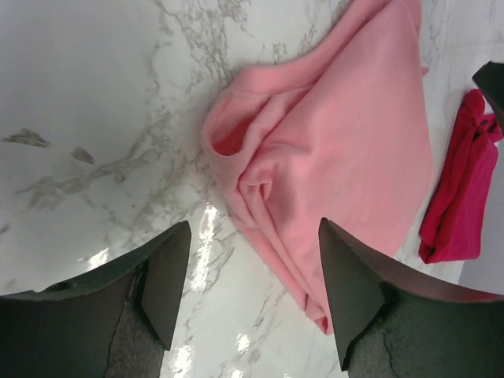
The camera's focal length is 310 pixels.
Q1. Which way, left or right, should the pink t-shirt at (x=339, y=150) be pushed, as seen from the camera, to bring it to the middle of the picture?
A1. Left.

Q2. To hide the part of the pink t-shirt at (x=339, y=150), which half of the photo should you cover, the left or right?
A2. Right.

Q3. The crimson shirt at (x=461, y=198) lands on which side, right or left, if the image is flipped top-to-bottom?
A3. Right.

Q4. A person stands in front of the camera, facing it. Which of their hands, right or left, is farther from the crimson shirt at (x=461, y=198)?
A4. Right.

